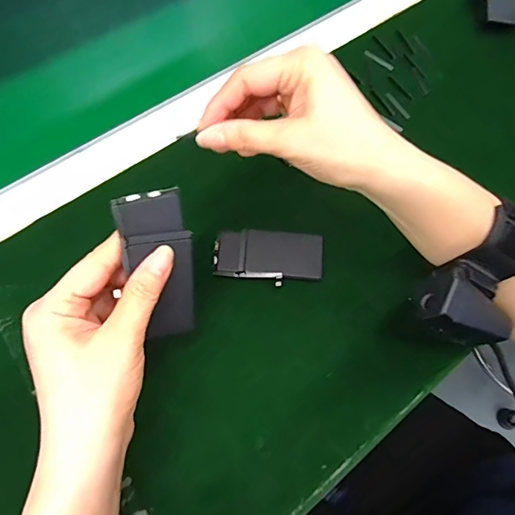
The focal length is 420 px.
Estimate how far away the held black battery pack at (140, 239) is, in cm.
25.4
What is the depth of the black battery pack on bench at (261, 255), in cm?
33.0
